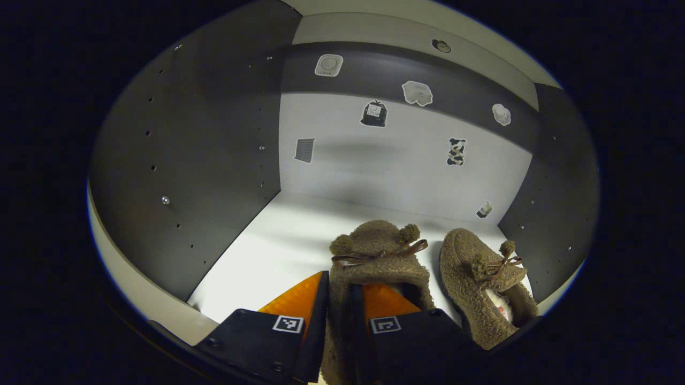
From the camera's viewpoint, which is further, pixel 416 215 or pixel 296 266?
pixel 416 215

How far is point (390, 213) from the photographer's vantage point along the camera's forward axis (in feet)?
1.025

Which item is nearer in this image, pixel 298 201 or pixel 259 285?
pixel 259 285

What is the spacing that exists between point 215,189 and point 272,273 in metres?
0.122

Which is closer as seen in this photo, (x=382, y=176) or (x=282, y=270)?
(x=282, y=270)

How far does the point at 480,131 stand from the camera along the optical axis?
0.660ft

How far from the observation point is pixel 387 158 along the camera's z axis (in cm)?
27.5

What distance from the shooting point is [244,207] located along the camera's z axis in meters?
0.213

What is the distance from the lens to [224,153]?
152mm

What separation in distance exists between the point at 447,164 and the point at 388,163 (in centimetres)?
10.8

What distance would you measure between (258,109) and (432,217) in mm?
370

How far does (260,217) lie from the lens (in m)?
0.244

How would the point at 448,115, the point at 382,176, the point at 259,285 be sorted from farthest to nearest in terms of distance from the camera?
the point at 382,176 → the point at 448,115 → the point at 259,285

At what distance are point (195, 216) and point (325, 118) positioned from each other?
24.1 centimetres

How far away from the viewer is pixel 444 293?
0.150 metres

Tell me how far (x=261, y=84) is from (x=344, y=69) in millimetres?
126

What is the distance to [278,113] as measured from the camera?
0.237m

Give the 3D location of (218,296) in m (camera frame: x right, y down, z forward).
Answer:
(-0.132, 0.121, 0.115)

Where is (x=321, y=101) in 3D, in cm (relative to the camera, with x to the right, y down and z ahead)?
(-3.3, -17.2, 23.5)

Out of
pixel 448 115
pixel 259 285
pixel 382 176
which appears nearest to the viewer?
pixel 259 285

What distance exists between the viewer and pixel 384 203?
1.060ft

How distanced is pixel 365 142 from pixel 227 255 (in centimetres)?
27.6

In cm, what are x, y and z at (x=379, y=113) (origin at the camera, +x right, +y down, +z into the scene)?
(5.7, -14.5, 23.0)
